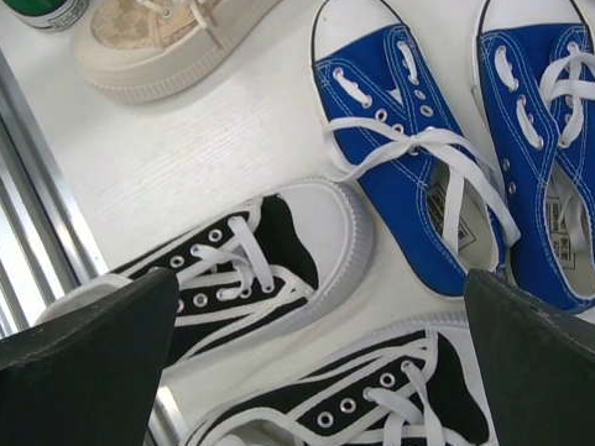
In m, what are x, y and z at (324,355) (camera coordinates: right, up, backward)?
(0.020, -0.097, -0.356)

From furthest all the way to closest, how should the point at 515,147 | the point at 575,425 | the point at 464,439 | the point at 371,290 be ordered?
the point at 371,290 > the point at 515,147 > the point at 464,439 > the point at 575,425

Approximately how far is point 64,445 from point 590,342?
0.099 metres

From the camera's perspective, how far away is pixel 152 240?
40.5 cm

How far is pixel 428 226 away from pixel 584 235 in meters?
0.093

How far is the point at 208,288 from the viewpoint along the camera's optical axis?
0.321 metres

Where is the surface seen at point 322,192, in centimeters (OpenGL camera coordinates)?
(1.8, 2.2, -33.7)

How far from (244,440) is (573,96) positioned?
29.3cm

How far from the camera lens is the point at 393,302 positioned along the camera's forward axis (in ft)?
1.155

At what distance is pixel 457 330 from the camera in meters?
0.303

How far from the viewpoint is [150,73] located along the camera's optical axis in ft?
1.293

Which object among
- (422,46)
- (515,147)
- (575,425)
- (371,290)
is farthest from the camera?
(422,46)

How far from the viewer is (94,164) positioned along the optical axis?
0.431 metres

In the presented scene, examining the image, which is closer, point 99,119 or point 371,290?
point 371,290

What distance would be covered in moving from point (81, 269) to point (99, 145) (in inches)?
4.29

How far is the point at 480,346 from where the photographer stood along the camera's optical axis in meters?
0.135

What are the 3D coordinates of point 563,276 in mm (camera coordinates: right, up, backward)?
(150, -30, -262)

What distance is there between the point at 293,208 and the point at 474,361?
0.155 m

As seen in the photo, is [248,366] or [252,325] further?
[248,366]

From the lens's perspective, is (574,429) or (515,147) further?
(515,147)

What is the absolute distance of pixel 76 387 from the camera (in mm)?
94

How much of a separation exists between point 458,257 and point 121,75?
0.965ft

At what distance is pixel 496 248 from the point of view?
0.277m
